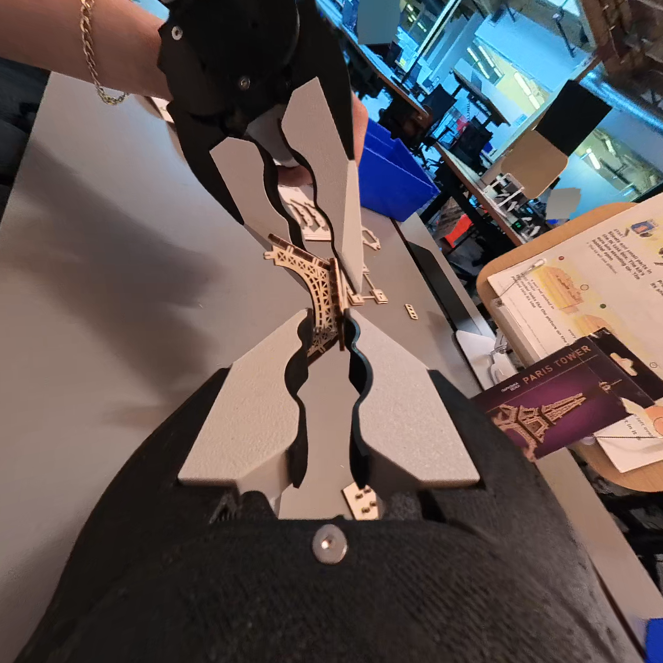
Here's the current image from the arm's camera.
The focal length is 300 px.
Prompt: Please determine how far apart pixel (420, 348) and pixel (380, 165) are. Report lengths in cm.
Response: 35.0 centimeters

Prompt: Find the depth of pixel (380, 165). Report lengths in cm.
Response: 55.5 centimeters

Prompt: Depth estimate for pixel (523, 204), please. Report lengths in cm.
Response: 198.0 centimeters

Prompt: Let me know the depth of pixel (234, 386). Report lengths in cm.
Response: 8.6 centimeters

Prompt: Please determine how far apart pixel (381, 415) and pixel (146, 72) are. Report lengths in cm.
Response: 28.9 centimeters

